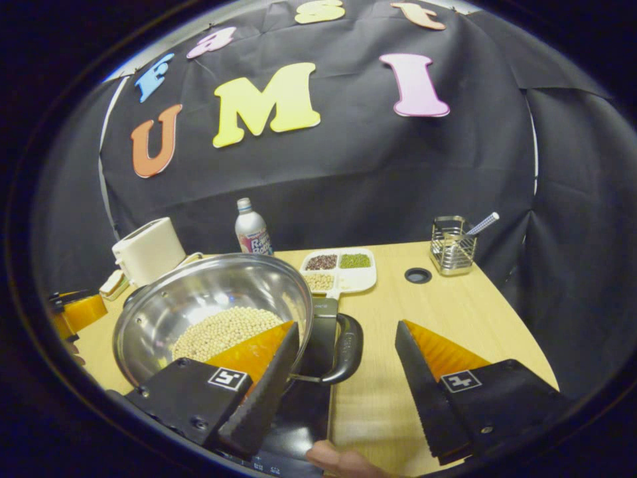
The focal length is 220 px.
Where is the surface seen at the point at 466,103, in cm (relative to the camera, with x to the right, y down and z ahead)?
(42.6, -48.1, 39.8)

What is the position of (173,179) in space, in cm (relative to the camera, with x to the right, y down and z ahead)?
(-56.2, -25.4, 64.1)

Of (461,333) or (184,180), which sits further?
(184,180)

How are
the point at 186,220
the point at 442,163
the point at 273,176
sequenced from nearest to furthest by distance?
the point at 442,163 < the point at 273,176 < the point at 186,220

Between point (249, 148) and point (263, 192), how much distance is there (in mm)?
173

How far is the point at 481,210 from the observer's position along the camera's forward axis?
528 millimetres

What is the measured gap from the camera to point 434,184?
1.787 ft

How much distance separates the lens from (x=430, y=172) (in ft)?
1.750

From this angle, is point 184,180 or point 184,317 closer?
point 184,317

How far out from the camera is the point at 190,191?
66.5cm

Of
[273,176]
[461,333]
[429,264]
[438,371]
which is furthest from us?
[273,176]

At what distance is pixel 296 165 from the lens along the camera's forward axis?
603 millimetres

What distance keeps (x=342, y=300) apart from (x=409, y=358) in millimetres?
266

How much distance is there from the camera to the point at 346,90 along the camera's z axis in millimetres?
485

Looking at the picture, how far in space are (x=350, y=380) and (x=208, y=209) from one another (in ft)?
2.398

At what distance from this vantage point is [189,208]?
693 mm

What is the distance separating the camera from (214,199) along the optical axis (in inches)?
26.70

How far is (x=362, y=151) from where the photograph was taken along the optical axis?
1.811ft

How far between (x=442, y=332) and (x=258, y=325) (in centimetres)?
25.3

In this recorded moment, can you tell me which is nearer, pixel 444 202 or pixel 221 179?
pixel 444 202

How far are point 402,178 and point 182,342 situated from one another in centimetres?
65.9

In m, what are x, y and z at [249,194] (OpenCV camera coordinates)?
(-0.229, -0.162, 0.659)

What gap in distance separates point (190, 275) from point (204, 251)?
21.76 inches
